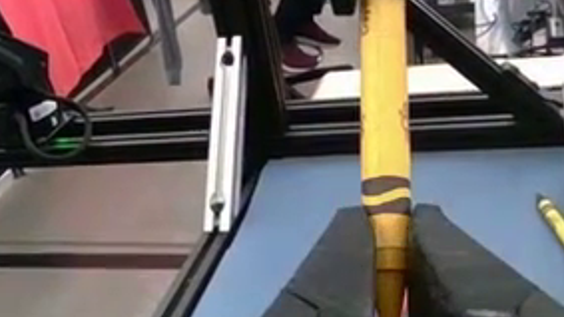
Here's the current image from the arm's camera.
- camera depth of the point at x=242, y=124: 0.494 metres
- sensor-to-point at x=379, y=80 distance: 0.109 metres
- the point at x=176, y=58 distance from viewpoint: 2.961 metres
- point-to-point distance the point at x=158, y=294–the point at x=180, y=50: 1.678 metres
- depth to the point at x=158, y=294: 1.787 metres
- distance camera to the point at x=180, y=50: 3.198 metres
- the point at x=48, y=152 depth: 0.609 metres
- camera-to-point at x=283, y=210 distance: 0.475 metres
